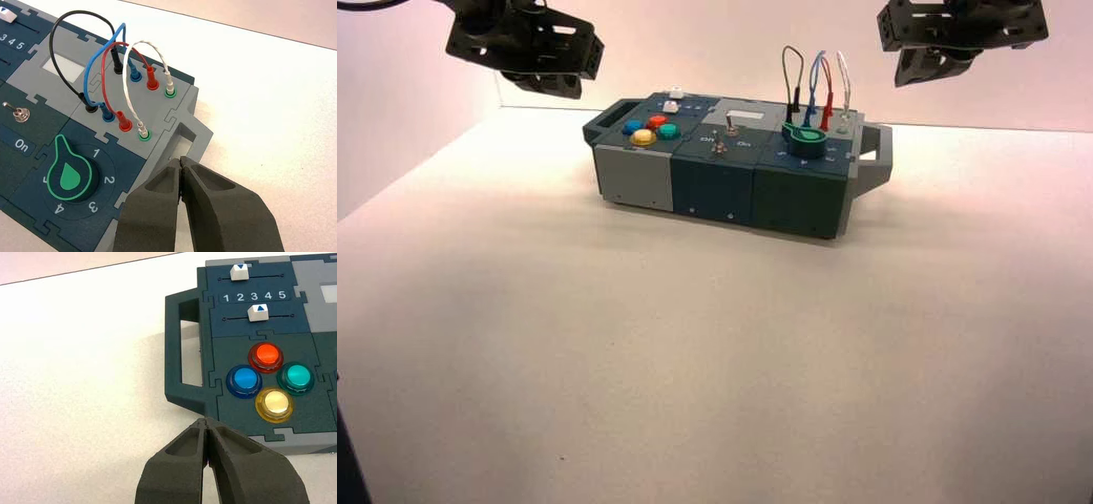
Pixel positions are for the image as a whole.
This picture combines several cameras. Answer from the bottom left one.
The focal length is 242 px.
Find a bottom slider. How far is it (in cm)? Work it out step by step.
Pixel: (258, 312)
Opposite edges: (247, 313), (268, 311)
Apparent size = √((268 - 247)² + (313 - 311)²) = 21 px
Physical size ≈ 2.0 cm
Depth = focal length · physical size / apparent size = 242 · 2.0 / 21 = 23.0 cm
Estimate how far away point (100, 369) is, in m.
0.330
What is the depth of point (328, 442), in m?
0.199
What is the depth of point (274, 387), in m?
0.217
